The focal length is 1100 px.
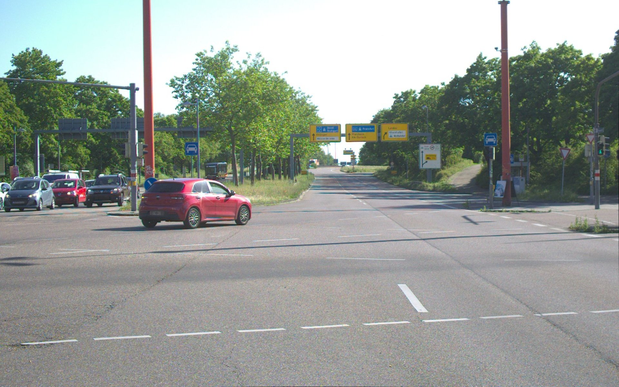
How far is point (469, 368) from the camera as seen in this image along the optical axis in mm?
9068

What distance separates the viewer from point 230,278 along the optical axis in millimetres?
16493

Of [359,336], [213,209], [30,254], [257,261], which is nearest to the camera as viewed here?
[359,336]

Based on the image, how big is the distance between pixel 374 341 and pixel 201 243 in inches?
560

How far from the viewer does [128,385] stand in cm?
829

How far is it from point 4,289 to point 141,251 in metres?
7.35

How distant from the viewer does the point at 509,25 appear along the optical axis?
54.7m

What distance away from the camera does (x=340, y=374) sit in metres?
8.91

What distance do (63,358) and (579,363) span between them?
14.5ft

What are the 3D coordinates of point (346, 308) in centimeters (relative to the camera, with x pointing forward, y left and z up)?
(1296, -45, -139)

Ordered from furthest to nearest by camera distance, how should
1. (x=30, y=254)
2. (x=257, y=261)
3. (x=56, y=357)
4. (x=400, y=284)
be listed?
(x=30, y=254)
(x=257, y=261)
(x=400, y=284)
(x=56, y=357)

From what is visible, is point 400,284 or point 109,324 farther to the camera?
point 400,284

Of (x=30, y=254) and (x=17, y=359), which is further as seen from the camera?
(x=30, y=254)

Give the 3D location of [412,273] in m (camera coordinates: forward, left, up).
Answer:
(17.51, -1.67, -1.32)

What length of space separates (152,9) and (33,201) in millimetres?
10422

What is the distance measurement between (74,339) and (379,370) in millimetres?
3315

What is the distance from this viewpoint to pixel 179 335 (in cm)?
1084

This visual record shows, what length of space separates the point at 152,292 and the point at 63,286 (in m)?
1.42

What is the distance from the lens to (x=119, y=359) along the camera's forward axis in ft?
31.2

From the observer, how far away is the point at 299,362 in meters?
9.52

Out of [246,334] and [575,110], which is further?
[575,110]

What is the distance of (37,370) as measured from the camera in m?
9.00

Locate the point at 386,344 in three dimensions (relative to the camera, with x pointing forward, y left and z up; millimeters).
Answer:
(10318, -734, -1440)
